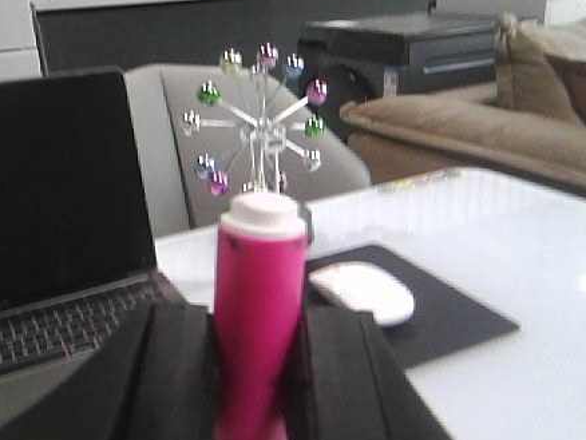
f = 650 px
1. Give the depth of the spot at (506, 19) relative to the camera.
approx. 176.4 cm
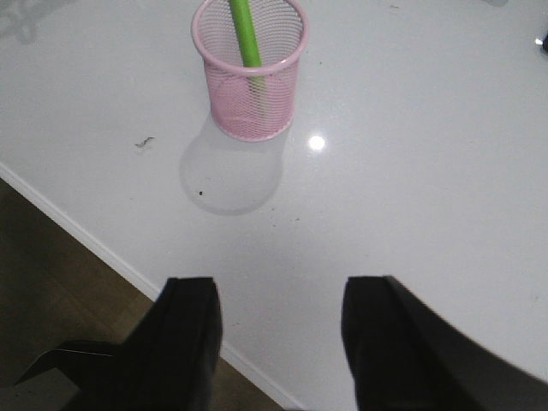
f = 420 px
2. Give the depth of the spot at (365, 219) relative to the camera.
approx. 36.3 cm
